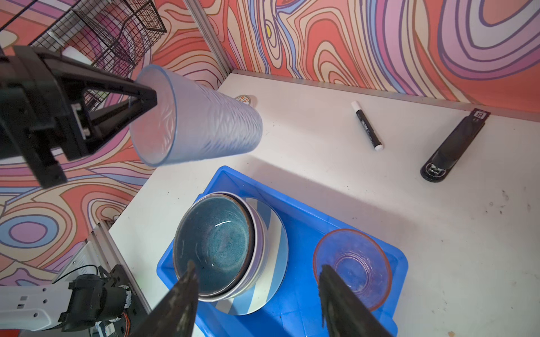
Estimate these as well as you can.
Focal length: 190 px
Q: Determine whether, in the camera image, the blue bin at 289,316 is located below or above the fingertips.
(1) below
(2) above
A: 1
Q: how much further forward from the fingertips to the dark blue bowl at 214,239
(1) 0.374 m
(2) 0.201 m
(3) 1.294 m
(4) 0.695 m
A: 2
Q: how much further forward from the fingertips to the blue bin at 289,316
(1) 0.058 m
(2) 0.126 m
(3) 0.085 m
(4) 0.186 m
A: 2
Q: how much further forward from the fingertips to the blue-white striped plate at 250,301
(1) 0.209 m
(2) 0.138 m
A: 2
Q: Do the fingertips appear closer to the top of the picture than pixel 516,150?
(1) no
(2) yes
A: 1
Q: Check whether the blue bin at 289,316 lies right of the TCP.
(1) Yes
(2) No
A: 1
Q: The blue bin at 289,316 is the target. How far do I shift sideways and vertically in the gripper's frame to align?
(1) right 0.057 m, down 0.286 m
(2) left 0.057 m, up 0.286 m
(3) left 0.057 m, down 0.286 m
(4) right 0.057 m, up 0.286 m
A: 1
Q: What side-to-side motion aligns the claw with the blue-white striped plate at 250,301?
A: left 0.013 m
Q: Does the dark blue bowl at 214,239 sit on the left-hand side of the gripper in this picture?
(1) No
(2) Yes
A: 2
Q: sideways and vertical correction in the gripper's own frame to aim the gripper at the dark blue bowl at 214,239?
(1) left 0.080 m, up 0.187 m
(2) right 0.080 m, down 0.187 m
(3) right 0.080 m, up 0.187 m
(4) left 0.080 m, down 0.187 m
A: 4
